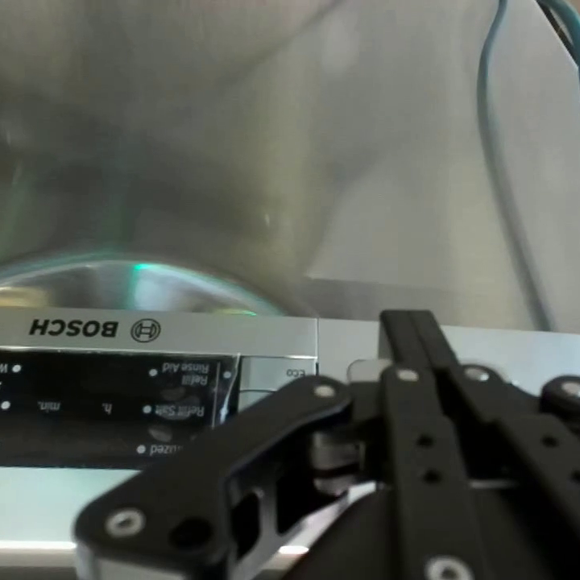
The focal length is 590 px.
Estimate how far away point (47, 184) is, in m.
0.323
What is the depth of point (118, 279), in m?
0.280
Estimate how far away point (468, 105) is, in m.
0.403
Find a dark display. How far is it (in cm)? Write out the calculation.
Position in the image: (35, 409)
Edge pixels: (63, 466), (66, 352)
Size in the image = √((66 - 63)² + (466 - 352)²) = 114 px
True size ≈ 4.4 cm
Depth = focal length · true size / size in the image = 590 · 4.4 / 114 = 22.8 cm
